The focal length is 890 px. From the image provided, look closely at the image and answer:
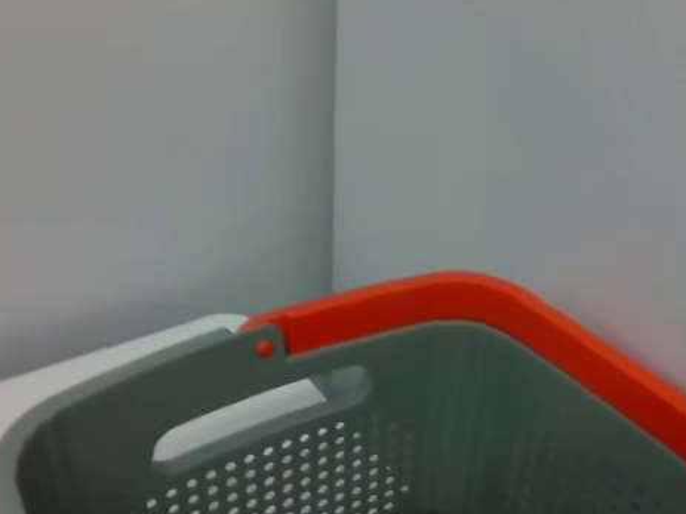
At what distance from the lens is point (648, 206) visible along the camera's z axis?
38.2 centimetres

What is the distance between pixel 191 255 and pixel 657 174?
0.439 meters

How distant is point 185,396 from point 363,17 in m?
0.291

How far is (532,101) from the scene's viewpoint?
43.7 centimetres

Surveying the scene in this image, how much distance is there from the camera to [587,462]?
0.428 metres

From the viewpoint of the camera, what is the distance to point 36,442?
34.7cm

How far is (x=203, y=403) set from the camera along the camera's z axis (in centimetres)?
40.5

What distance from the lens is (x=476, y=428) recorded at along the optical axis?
1.613 feet

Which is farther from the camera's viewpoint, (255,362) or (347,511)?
(347,511)

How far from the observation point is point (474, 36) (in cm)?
47.0

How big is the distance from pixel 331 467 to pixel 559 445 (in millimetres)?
120

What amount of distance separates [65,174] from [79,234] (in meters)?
0.051

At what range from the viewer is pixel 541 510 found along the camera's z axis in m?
0.473

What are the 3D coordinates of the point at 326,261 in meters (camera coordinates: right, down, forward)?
(-0.015, 0.004, 0.808)

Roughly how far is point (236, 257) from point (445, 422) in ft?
1.025

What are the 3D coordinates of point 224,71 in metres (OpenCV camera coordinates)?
(-0.085, -0.133, 0.659)

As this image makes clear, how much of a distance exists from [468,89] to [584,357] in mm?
163

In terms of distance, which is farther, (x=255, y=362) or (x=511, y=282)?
(x=511, y=282)

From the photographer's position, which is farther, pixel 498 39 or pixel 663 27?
pixel 498 39

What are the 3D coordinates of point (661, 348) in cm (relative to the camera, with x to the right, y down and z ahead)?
(14.2, 4.1, 39.2)

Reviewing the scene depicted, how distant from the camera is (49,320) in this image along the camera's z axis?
694 mm

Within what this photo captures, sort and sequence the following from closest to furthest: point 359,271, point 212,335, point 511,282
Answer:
point 212,335 → point 511,282 → point 359,271

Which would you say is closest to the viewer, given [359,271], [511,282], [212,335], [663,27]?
[663,27]
